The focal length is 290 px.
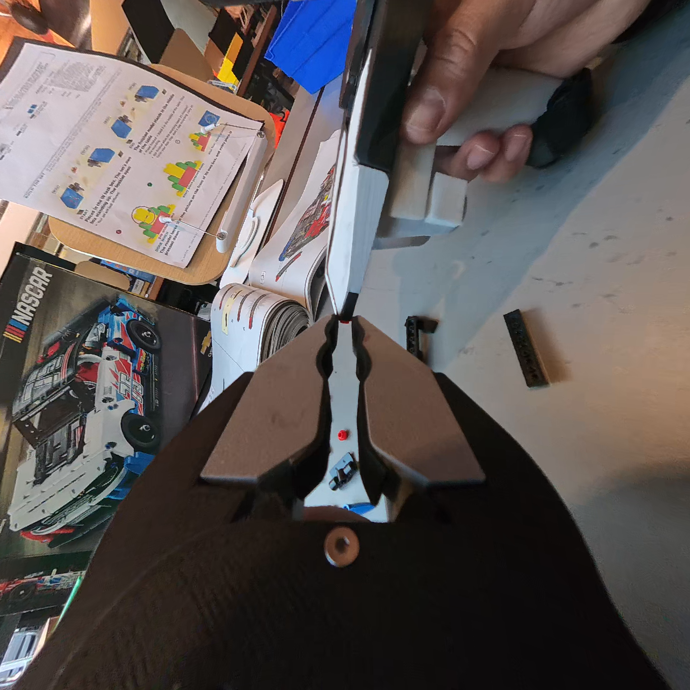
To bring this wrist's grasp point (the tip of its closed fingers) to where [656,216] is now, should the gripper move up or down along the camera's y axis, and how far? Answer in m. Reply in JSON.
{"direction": "up", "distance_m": 0.040}

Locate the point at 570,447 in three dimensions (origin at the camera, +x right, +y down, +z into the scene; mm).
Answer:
(94, 43, 120)

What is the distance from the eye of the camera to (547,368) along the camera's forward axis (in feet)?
0.45

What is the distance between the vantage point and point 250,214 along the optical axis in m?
0.62

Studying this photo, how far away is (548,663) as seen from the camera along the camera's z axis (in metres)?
0.04

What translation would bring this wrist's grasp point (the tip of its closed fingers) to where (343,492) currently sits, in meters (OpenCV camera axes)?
(-0.001, 0.117, 0.048)

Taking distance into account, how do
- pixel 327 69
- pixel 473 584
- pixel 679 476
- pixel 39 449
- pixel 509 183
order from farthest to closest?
pixel 327 69 → pixel 39 449 → pixel 509 183 → pixel 679 476 → pixel 473 584

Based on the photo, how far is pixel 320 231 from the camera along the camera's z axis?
1.061 ft

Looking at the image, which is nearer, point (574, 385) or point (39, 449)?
point (574, 385)

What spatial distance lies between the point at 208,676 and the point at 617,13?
9.25 inches

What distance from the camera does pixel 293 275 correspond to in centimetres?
31.1

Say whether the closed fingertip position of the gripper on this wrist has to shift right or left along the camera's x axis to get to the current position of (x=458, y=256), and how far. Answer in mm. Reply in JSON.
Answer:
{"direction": "right", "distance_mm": 76}

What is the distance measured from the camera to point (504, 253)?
0.17 metres

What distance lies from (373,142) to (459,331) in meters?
0.11

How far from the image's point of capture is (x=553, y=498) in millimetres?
61

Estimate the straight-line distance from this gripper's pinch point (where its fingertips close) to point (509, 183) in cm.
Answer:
14.0

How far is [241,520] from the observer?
59 millimetres

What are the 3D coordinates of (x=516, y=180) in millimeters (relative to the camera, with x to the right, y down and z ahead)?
(107, -103, 181)

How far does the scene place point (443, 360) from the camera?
177 mm

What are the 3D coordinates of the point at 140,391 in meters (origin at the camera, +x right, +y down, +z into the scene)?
(-0.316, 0.072, 0.447)

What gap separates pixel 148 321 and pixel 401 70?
0.47 metres

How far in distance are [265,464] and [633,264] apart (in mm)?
166

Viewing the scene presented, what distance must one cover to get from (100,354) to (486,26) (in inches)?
20.49

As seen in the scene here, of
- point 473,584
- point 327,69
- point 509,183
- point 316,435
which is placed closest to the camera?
point 473,584

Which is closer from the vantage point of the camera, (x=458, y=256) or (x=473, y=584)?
(x=473, y=584)

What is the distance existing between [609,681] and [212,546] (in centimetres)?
5.9

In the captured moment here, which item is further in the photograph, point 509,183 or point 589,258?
point 509,183
